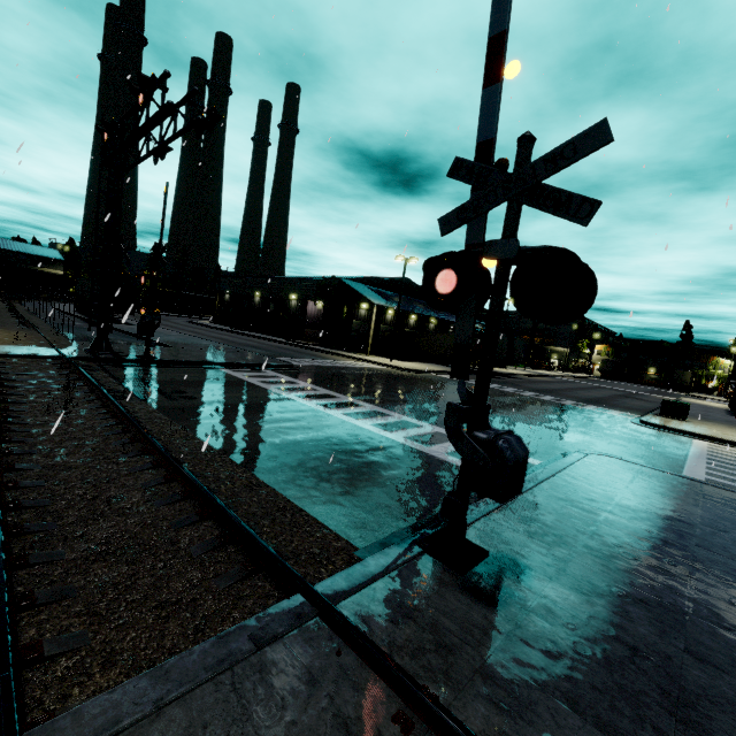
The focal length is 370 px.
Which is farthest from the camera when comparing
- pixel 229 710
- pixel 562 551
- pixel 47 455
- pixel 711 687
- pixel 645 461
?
pixel 645 461

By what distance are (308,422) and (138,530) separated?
650 cm

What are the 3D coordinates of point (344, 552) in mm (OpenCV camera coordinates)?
(-303, 2371, 4727)

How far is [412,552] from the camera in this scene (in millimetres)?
4594

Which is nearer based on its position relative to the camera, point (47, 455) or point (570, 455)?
point (47, 455)

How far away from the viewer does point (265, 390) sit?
14.6 meters

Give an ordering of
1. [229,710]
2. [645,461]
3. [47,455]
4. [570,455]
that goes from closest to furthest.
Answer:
[229,710] < [47,455] < [570,455] < [645,461]

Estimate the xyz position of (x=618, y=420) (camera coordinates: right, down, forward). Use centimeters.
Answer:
(1409, 295, 2073)

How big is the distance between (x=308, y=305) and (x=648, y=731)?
44.3 metres

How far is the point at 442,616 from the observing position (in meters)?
3.63

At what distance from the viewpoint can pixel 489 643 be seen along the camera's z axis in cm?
339

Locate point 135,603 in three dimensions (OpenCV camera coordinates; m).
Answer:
(-2.15, 2.17, 3.39)

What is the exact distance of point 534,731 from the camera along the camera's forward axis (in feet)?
8.70

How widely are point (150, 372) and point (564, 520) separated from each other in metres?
15.1

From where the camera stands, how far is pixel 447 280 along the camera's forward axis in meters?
4.62

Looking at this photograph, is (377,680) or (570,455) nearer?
(377,680)

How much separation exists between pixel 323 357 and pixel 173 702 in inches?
1209

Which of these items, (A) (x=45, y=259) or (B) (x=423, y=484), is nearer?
(B) (x=423, y=484)

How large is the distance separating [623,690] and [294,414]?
9650 millimetres

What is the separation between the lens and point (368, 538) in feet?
17.3

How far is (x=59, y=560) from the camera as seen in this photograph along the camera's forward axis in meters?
3.78

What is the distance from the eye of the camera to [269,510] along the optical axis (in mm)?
5445

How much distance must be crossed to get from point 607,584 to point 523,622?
165 cm
